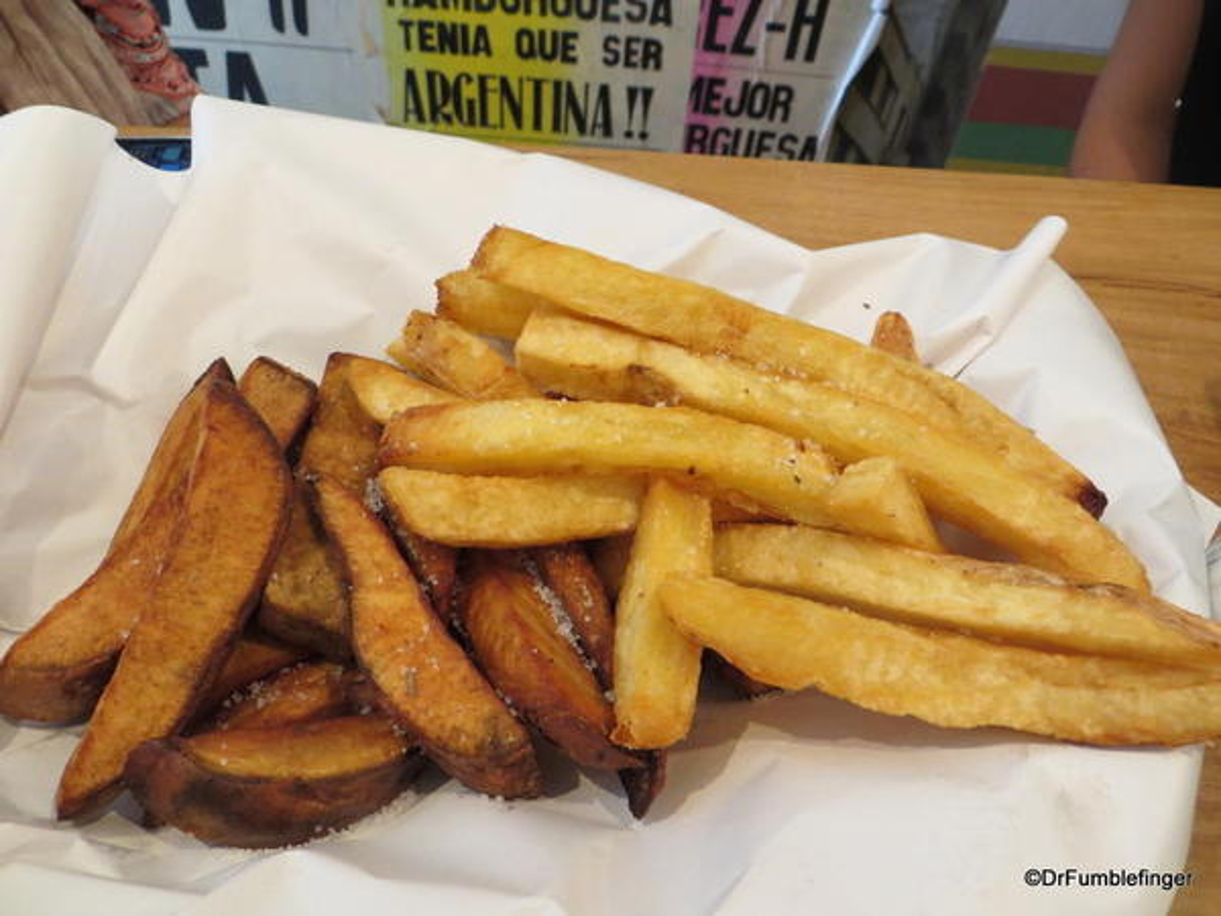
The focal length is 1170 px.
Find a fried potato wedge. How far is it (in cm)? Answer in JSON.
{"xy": [847, 436], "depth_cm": 19.5}
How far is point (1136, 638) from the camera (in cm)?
17.6
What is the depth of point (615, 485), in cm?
19.8
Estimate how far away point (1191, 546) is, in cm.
21.4
